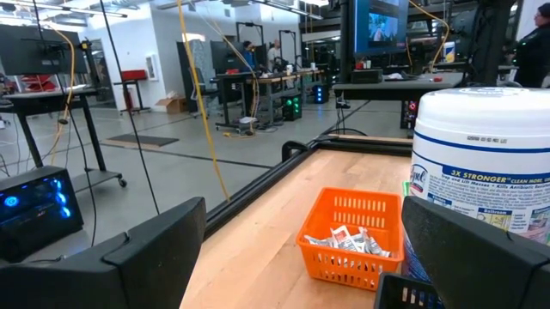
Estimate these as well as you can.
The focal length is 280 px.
Along the camera's viewing axis, the point at (352, 219) is 0.41 m out.
The distance from the point at (418, 251) to the point at (82, 226) is 2.18 m.
The distance between the lens and the point at (236, 269) is 0.35 m.
